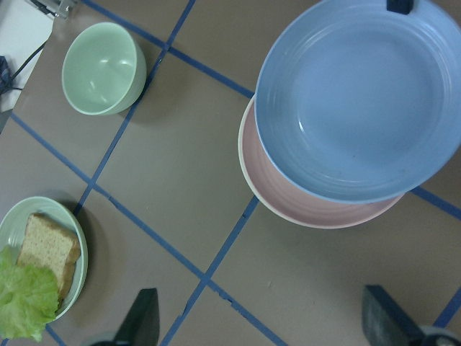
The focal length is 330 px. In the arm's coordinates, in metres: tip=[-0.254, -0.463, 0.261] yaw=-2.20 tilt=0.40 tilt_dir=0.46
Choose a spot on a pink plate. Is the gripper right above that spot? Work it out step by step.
Pink plate: at (305, 209)
Going straight down, the gripper lands at: (319, 235)
Offset right in the picture ≈ -0.011 m
Offset up in the picture ≈ 0.034 m
Picture right, in the arm's axes = (cos(yaw), sin(yaw)) = (cos(-2.20), sin(-2.20)) = (-0.589, -0.808)
Picture up, in the arm's axes = (-sin(yaw), cos(yaw)) = (0.808, -0.589)
Move = offset right × picture right + offset up × picture up = -0.011 × (-0.589, -0.808) + 0.034 × (0.808, -0.589) = (0.034, -0.011) m
New position = tip + move = (-0.254, -0.463) + (0.034, -0.011) = (-0.220, -0.474) m
Length of the move = √(0.034² + (-0.011)²) = 0.036 m
Lined up (within 0.02 m)? 0.036 ≥ 0.02, so no
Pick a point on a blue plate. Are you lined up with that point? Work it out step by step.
Blue plate: at (357, 104)
Going straight down, the gripper lands at: (319, 235)
Offset right in the picture ≈ 0.049 m
Offset up in the picture ≈ 0.142 m
Picture right, in the arm's axes = (cos(yaw), sin(yaw)) = (cos(-2.20), sin(-2.20)) = (-0.589, -0.808)
Picture up, in the arm's axes = (-sin(yaw), cos(yaw)) = (0.808, -0.589)
Move = offset right × picture right + offset up × picture up = 0.049 × (-0.589, -0.808) + 0.142 × (0.808, -0.589) = (0.086, -0.123) m
New position = tip + move = (-0.254, -0.463) + (0.086, -0.123) = (-0.168, -0.586) m
Length of the move = √(0.086² + (-0.123)²) = 0.150 m
Lined up (within 0.02 m)? 0.150 ≥ 0.02, so no
